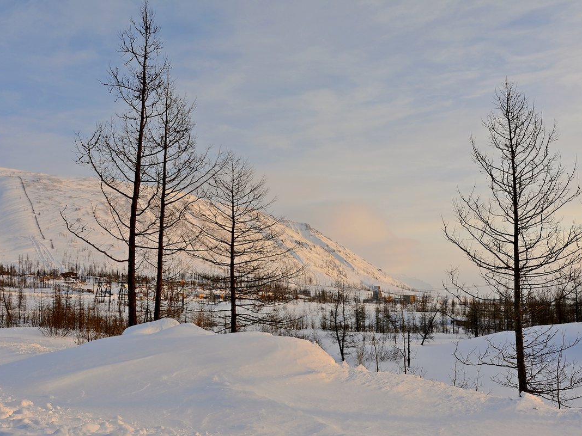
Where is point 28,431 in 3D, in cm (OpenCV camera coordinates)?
(-226, 185, 378)

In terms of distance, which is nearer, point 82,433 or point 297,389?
point 82,433

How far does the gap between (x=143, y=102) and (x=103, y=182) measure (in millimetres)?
2731

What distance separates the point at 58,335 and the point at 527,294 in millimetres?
14811

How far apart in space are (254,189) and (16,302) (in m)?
49.5

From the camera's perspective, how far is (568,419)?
504 centimetres

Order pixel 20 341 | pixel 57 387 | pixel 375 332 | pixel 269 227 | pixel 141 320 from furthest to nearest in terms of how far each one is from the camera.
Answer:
pixel 375 332, pixel 141 320, pixel 269 227, pixel 20 341, pixel 57 387

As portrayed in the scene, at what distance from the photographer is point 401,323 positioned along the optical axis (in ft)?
253

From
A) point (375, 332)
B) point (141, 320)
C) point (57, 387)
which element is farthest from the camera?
point (375, 332)

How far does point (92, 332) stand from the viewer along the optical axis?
51.5ft

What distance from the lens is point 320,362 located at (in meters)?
6.89

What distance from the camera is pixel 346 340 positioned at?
53.8 meters

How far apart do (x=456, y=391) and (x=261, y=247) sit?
1374 centimetres

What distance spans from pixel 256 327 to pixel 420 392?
5898cm

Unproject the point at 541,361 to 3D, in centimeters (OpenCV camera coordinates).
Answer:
(704, 404, 1272)

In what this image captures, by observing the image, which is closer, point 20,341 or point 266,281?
point 20,341

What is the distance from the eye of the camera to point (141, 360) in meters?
6.25

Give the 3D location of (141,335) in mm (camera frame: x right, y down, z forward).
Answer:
(-2735, 2143, 8073)

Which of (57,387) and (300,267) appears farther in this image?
(300,267)

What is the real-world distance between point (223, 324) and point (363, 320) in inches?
2190

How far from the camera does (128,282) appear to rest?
12.5m

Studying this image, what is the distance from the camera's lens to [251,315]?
18432mm

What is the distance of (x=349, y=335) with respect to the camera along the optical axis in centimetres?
5472
